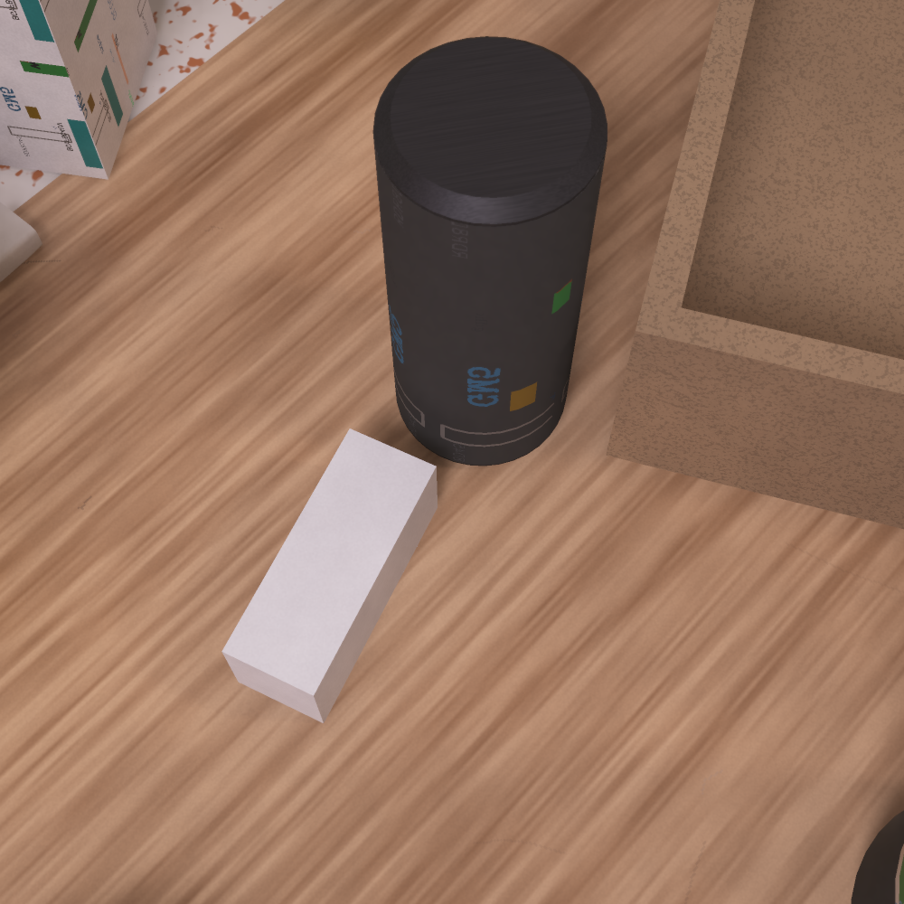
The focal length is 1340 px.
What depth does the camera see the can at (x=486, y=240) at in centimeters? 29.7 cm.
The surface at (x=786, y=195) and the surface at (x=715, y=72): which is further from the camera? The surface at (x=786, y=195).
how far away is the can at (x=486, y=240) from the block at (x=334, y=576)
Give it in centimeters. 11.2 cm.
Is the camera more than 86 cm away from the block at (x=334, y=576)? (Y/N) N.
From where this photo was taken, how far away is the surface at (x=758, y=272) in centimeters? 43.6 cm.
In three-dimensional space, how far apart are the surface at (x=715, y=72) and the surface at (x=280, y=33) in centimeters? 17.7 cm.
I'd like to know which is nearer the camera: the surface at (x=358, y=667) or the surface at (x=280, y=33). The surface at (x=358, y=667).
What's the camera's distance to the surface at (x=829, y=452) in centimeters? 37.2 cm.
